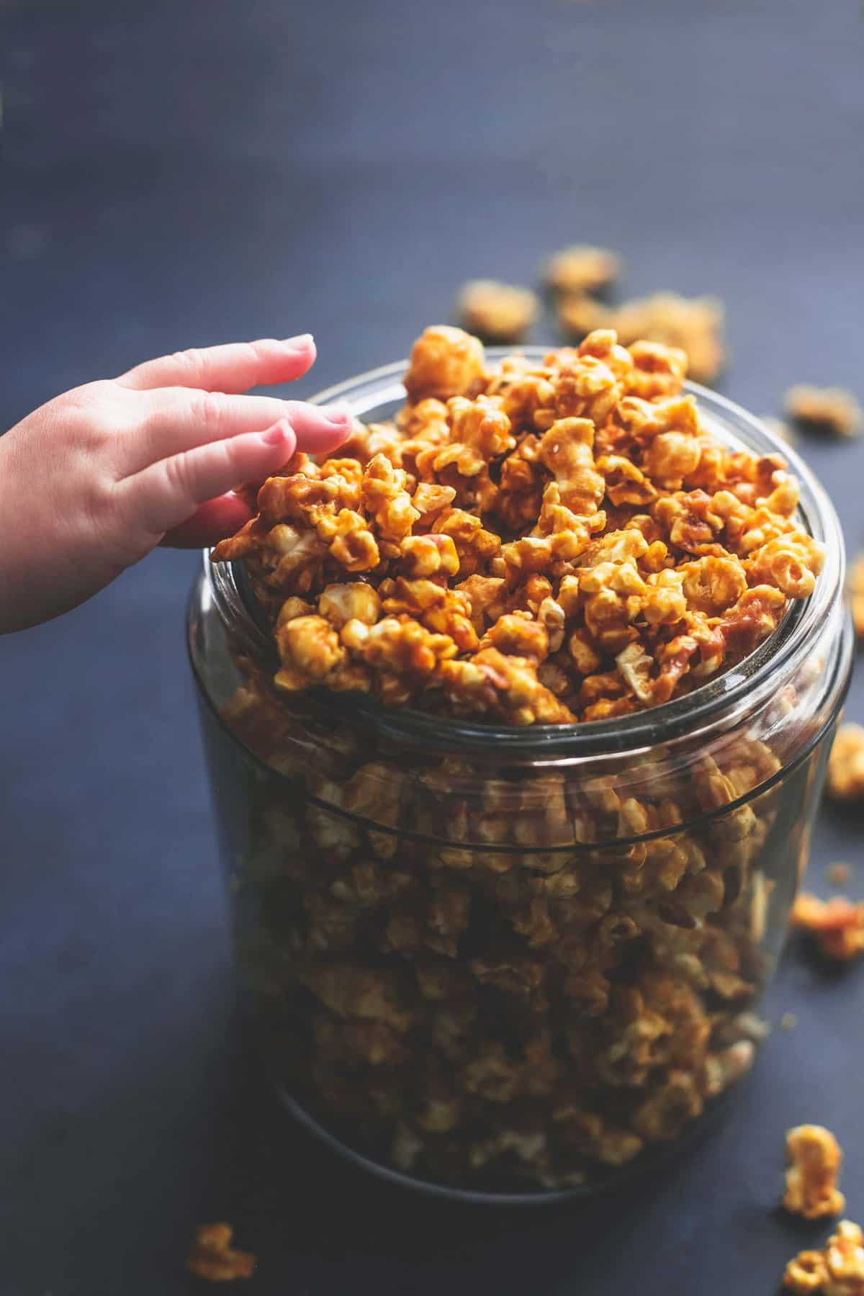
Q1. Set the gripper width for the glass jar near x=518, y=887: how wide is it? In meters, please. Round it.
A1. 0.15 meters

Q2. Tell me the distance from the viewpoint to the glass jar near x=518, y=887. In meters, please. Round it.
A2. 0.45 meters

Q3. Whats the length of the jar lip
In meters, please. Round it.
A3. 0.13 meters

